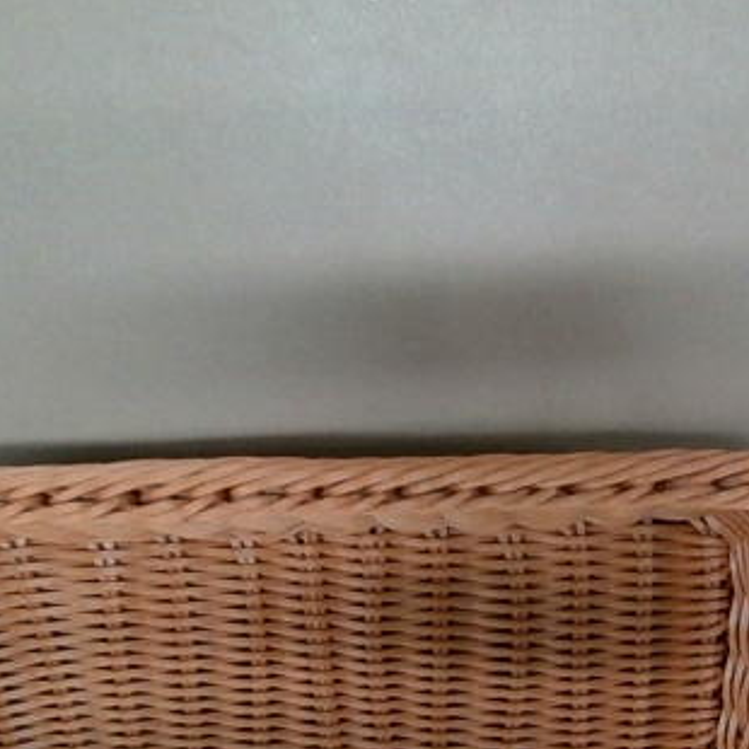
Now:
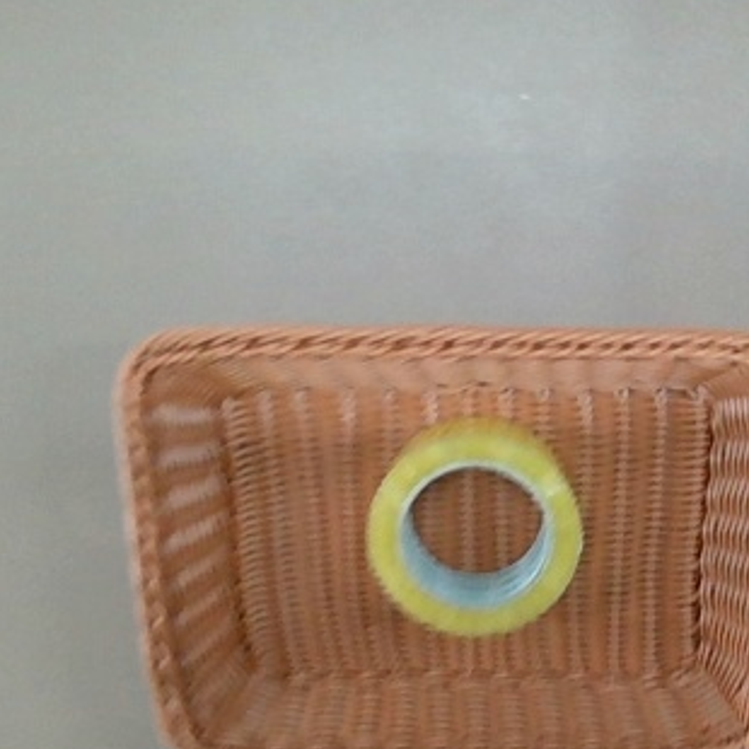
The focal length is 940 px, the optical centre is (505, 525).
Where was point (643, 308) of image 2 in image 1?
[610, 377]
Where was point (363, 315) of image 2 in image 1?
[117, 404]
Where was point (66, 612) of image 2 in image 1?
out of view
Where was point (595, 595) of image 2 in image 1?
out of view
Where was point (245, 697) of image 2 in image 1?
out of view
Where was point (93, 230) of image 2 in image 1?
out of view
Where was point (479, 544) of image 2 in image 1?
out of view
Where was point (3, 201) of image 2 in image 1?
out of view
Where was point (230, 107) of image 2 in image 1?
out of view
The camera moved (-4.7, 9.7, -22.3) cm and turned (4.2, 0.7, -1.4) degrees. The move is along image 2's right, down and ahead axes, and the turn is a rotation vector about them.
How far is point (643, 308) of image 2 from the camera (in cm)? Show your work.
Match in image 1: (610, 377)
Lens distortion: small
Corrected for the turn = (610, 377) rotated by (-4.2, -0.7, 1.4) degrees = (600, 450)
Shift in y = 450 - 308 = 142 px
Pixels from centre = 450 - 525 = -75 px
Depth = (focal length · move down - pixels from centre · move ahead) / shift = (940 · 9.7 - (-75) · (-22.3)) / 142 = (9118 - 1672.5) / 142 = 7445.5 / 142 = 52.4 cm
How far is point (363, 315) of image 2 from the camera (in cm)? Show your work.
Match in image 1: (117, 404)
Lens distortion: small
Corrected for the turn = (117, 404) rotated by (-4.2, -0.7, 1.4) degrees = (109, 464)
Shift in x = 109 - 363 = -254 px
Pixels from centre = 109 - 505 = -396 px
Depth = (focal length · move right - pixels from centre · move ahead) / shift = (940 · (-4.7) - (-396) · (-22.3)) / (-254) = (-4418 - 8830.8) / (-254) = -13248.8 / (-254) = 52.2 cm
